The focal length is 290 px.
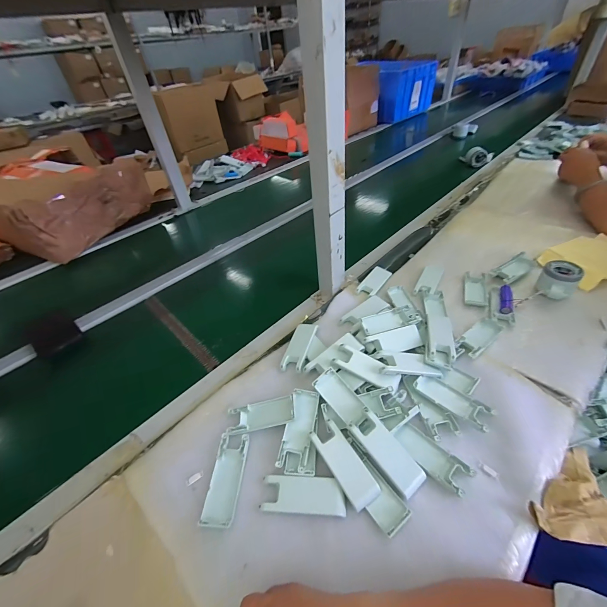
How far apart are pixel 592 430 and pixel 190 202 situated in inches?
44.68

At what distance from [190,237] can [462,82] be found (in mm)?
2304

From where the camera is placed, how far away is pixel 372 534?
32.3 cm

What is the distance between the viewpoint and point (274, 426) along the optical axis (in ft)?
1.346

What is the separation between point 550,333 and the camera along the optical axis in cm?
47.6

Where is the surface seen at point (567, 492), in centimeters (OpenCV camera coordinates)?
(28.7, 20.5, 31.4)

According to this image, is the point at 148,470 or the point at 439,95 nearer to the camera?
the point at 148,470

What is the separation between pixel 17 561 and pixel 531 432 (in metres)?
0.637

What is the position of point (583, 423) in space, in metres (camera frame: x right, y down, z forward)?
(0.417, 0.179, 0.429)

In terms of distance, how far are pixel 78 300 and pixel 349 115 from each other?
1495 millimetres

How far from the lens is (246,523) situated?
1.102 ft

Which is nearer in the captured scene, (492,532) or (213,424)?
(492,532)

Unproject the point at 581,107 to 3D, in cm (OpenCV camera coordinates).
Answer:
(139.2, -98.0, 144.6)

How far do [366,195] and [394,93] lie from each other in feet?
2.913

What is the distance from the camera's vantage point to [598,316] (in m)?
0.501

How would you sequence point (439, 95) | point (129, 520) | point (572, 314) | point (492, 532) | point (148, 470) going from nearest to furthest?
point (492, 532) → point (129, 520) → point (148, 470) → point (572, 314) → point (439, 95)

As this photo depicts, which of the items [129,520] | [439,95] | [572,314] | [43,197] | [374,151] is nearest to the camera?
[129,520]

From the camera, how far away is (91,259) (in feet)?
2.744

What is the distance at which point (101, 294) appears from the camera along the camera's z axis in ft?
2.871

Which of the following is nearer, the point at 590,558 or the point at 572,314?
the point at 590,558

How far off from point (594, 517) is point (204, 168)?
1.388 meters

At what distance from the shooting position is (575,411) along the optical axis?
40.1cm

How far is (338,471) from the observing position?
356 millimetres
